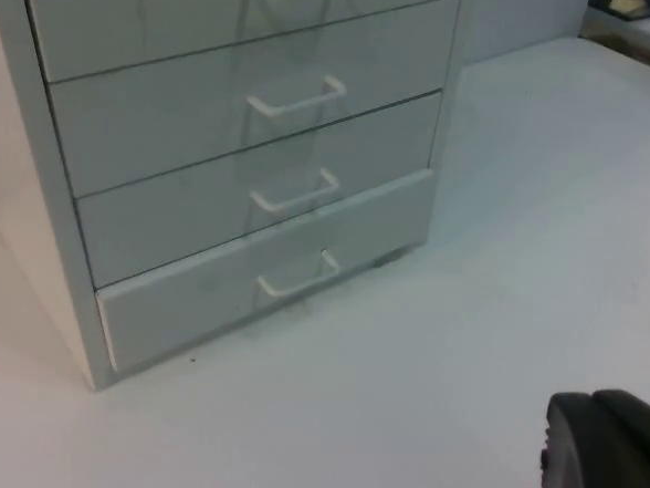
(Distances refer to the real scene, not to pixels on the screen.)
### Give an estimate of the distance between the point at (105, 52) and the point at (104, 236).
123 mm

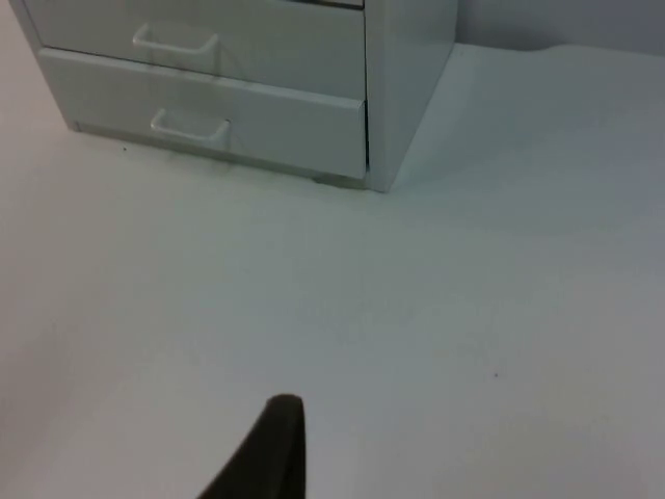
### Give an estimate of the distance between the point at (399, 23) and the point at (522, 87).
230 mm

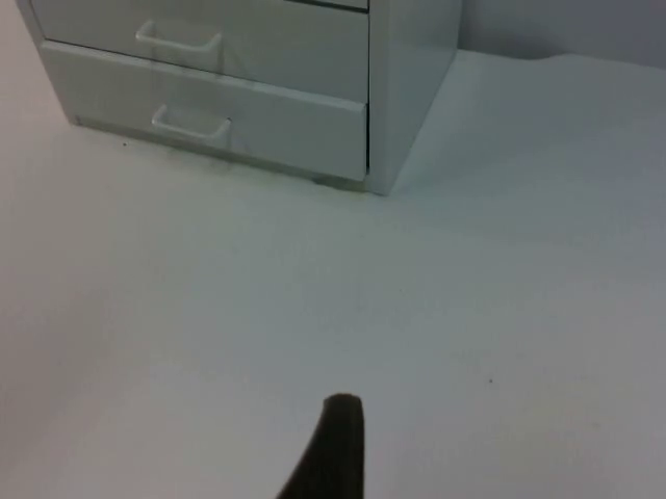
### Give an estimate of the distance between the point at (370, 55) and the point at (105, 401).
314 mm

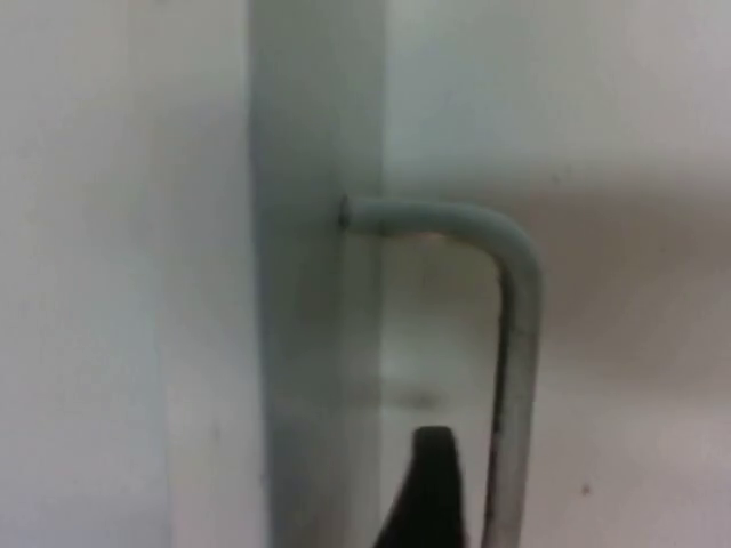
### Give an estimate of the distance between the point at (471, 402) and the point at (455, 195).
44 mm

